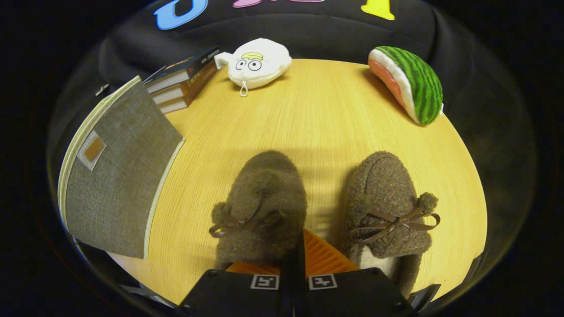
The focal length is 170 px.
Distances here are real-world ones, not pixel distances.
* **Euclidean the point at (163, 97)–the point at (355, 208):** 47 centimetres
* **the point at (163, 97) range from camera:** 32 centimetres
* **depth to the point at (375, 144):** 24 centimetres
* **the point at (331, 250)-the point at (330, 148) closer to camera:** The point at (331, 250)
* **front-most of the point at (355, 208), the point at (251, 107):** The point at (355, 208)
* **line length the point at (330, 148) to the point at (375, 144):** 8 centimetres
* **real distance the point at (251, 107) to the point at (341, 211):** 28 centimetres
